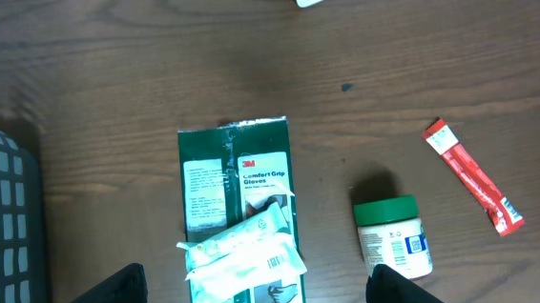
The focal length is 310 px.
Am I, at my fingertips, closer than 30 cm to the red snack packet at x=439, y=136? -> nope
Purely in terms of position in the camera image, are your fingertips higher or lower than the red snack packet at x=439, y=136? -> lower
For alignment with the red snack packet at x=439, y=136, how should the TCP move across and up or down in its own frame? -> right 23.0 cm; down 5.7 cm
